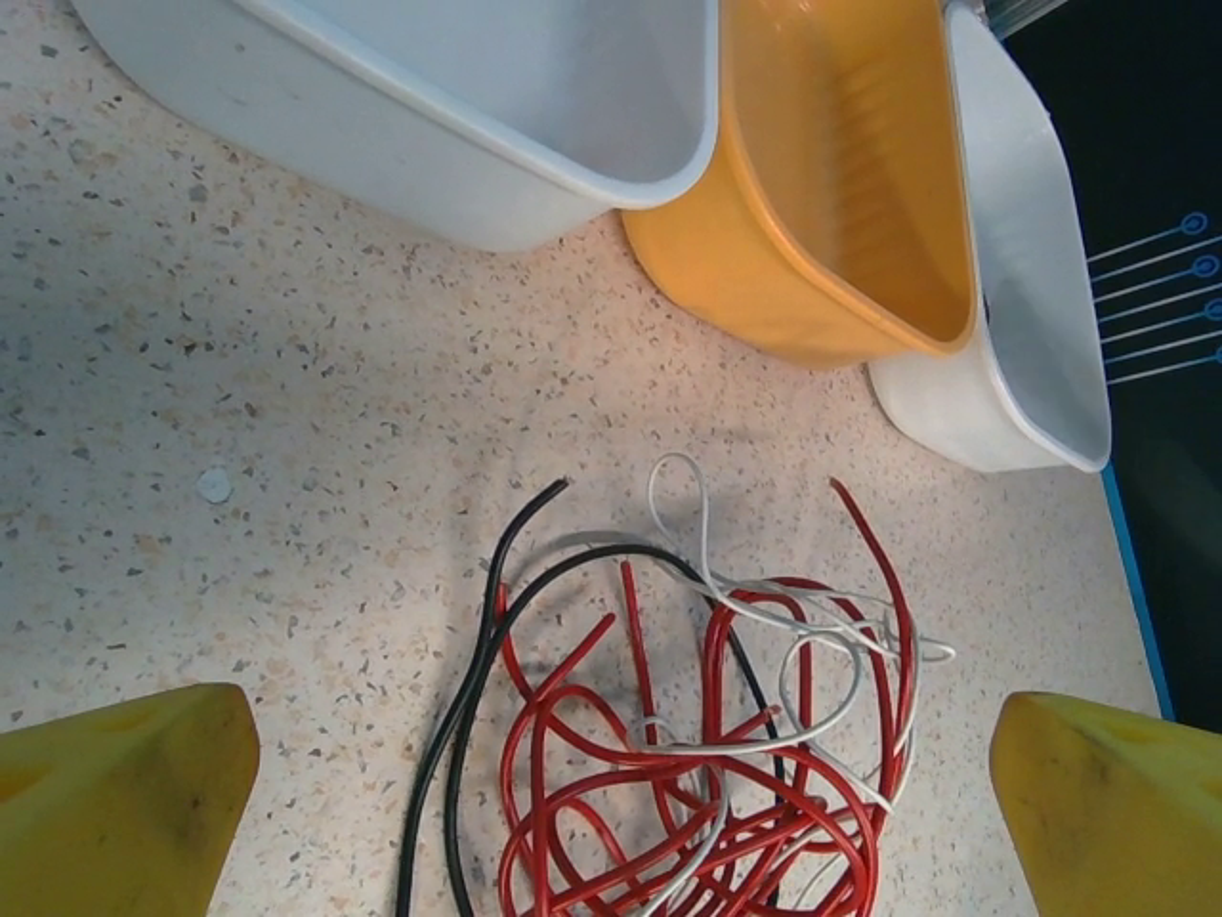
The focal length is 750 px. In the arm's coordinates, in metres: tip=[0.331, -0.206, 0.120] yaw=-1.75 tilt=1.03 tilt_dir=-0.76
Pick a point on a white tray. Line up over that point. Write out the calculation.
White tray: pixel (480, 115)
Going straight down, the gripper lands at: (307, 715)
Offset right in the picture: about -0.005 m, after correcting for the viewing angle (in raw pixels, the point is right of the landing spot)
Offset up in the picture: about 0.120 m
Picture right, in the arm's axes = (cos(yaw), sin(yaw)) = (cos(-1.75), sin(-1.75)) = (-0.178, -0.984)
Picture up, in the arm's axes = (-sin(yaw), cos(yaw)) = (0.984, -0.178)
Move = offset right * picture right + offset up * picture up = -0.005 * (-0.178, -0.984) + 0.120 * (0.984, -0.178) = (0.119, -0.016) m
Goal = tip + move = (0.331, -0.206) + (0.119, -0.016) = (0.450, -0.222) m
Distance to move = sqrt(0.119^2 + (-0.016)^2) = 0.120 m
Lined up to begin with (within 0.02 m)? 0.120 >= 0.02, so no
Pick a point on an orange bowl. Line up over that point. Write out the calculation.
Orange bowl: pixel (841, 191)
Going straight down, the gripper lands at: (307, 715)
Offset right in the picture: about 0.222 m
Offset up in the picture: about 0.249 m
Picture right, in the arm's axes = (cos(yaw), sin(yaw)) = (cos(-1.75), sin(-1.75)) = (-0.178, -0.984)
Picture up, in the arm's axes = (-sin(yaw), cos(yaw)) = (0.984, -0.178)
Move = offset right * picture right + offset up * picture up = 0.222 * (-0.178, -0.984) + 0.249 * (0.984, -0.178) = (0.205, -0.263) m
Goal = tip + move = (0.331, -0.206) + (0.205, -0.263) = (0.536, -0.469) m
Distance to move = sqrt(0.205^2 + (-0.263)^2) = 0.333 m
Lined up to begin with (within 0.02 m)? 0.333 >= 0.02, so no
